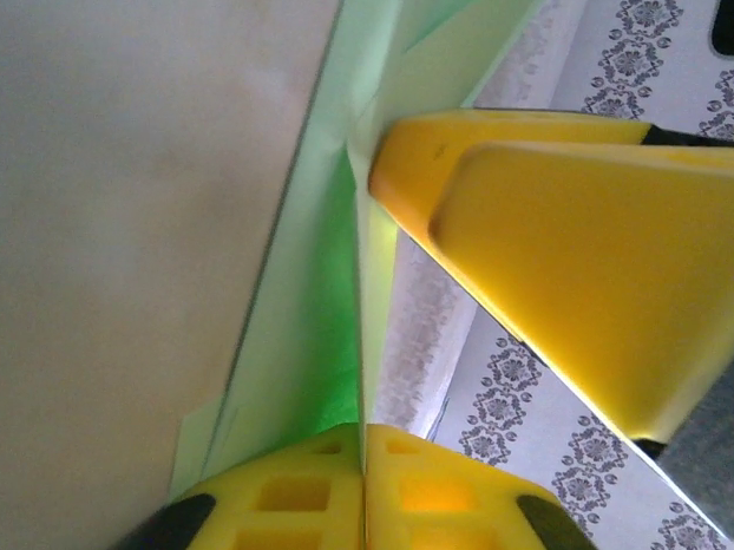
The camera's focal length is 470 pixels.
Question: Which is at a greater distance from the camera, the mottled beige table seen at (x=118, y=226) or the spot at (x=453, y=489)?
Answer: the spot at (x=453, y=489)

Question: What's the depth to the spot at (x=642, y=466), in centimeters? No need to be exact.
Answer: about 58 centimeters

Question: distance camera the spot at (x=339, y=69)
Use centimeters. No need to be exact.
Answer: about 6 centimeters

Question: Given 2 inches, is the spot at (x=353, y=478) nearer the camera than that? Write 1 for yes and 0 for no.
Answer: 0

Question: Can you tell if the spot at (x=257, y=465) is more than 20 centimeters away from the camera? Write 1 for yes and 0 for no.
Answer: 0

